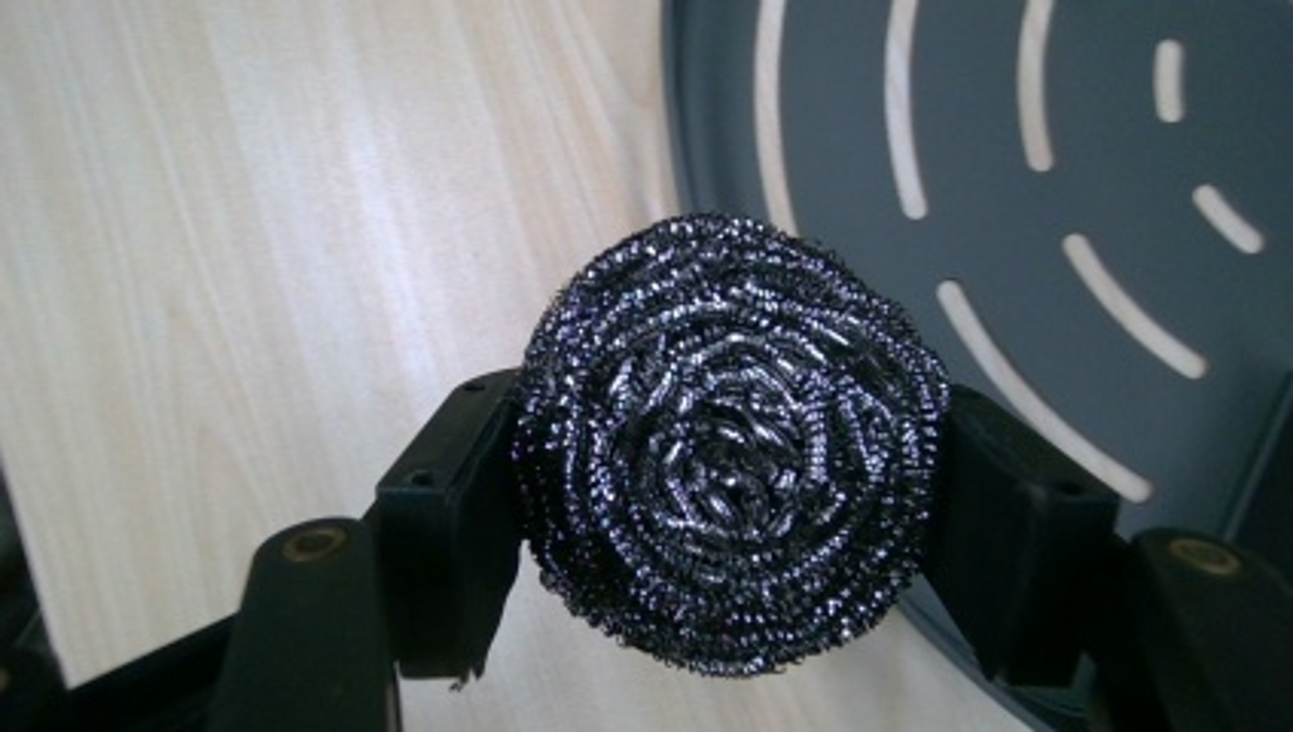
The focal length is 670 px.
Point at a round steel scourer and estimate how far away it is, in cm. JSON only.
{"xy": [733, 382], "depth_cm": 6.6}
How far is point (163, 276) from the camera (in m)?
0.215
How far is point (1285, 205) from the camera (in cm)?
19.8
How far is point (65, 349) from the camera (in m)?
0.216
